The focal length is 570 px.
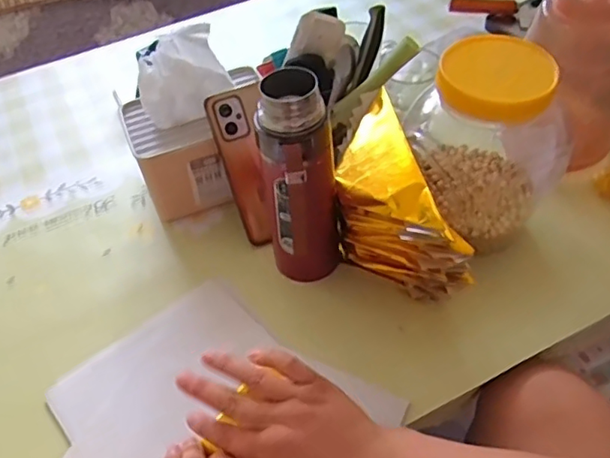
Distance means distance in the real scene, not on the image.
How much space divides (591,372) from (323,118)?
1.962 ft

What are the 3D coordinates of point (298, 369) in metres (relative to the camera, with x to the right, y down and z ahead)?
(-0.005, 0.107, 0.433)

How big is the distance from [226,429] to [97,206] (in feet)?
1.190

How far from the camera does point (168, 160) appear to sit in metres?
0.595

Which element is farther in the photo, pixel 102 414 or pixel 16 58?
pixel 16 58

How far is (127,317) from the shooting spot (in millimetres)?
582

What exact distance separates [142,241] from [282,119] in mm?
275

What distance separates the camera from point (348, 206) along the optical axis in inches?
20.67

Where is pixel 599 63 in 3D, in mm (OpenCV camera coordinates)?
(289, -163, 566)

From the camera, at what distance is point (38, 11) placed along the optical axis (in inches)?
48.48

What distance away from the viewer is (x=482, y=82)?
0.476m

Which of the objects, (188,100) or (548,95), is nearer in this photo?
(548,95)

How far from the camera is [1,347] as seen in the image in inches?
22.11

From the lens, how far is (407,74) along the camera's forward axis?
716mm

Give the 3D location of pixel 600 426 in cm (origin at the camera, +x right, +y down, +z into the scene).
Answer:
(24.2, 16.1, 47.2)

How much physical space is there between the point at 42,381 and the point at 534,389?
0.447 meters

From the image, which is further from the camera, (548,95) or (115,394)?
(115,394)

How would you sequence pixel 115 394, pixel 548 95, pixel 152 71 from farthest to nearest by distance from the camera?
1. pixel 152 71
2. pixel 115 394
3. pixel 548 95

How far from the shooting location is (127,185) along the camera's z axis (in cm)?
70.1

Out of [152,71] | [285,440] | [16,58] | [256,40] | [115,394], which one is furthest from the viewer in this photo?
[16,58]

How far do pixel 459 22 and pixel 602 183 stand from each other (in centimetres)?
37.4

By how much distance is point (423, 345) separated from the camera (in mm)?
536

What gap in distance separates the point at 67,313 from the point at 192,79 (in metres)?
0.278
